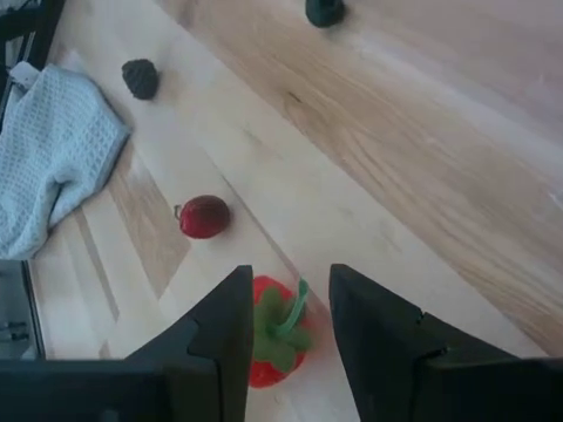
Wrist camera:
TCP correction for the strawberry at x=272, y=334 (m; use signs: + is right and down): [-0.005, +0.028]
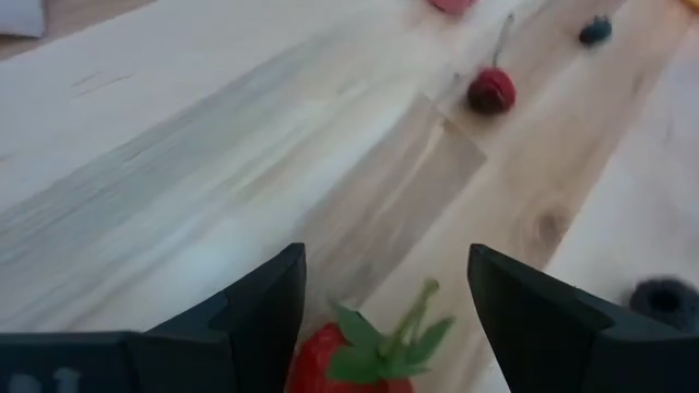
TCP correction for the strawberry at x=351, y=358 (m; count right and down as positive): [-0.011, +0.019]
